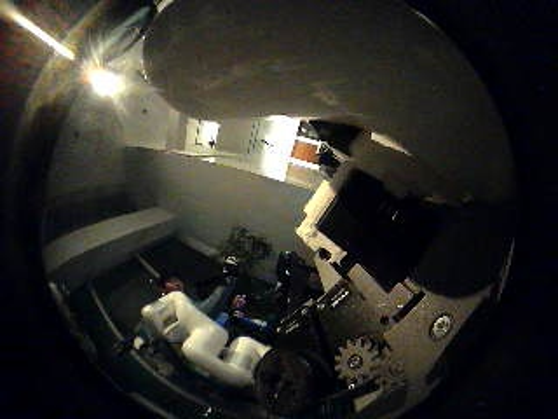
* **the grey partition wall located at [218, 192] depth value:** 214 cm
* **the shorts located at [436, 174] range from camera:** Not in frame
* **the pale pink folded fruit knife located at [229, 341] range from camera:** Pale pink folded fruit knife not visible
